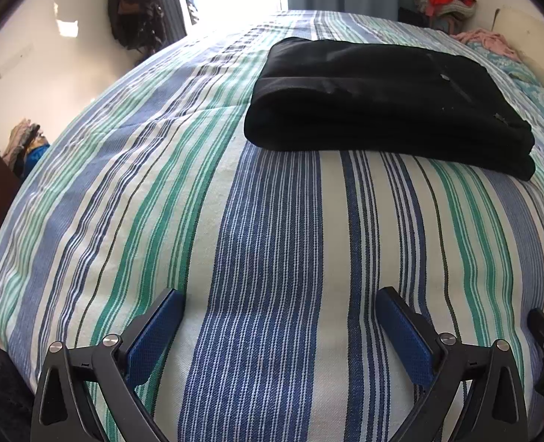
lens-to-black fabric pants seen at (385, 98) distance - 5.2 in
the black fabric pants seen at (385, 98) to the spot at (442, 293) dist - 5.1 in
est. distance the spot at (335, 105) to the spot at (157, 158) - 5.5 in
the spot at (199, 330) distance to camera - 3.5 in
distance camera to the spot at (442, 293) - 3.5 in
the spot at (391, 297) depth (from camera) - 3.4 in
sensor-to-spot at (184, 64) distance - 14.0 in
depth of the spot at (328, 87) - 5.1 in
